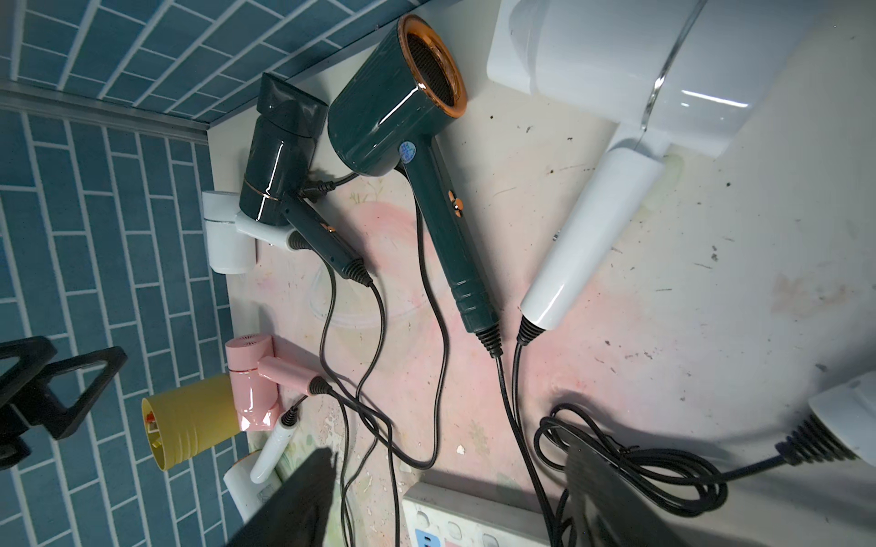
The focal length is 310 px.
Prompt: Which one, up or down in the camera frame, makes the tool point straight at the power strip near x=451, y=519?
Response: down

Prompt: Tell me the distance between the camera and the dark green blow dryer handle near x=427, y=172.
Response: 25.8 cm

Prompt: Moving forward 20 cm along where it's aimed, does the hand stay short of the power strip near x=451, y=519?
Response: no

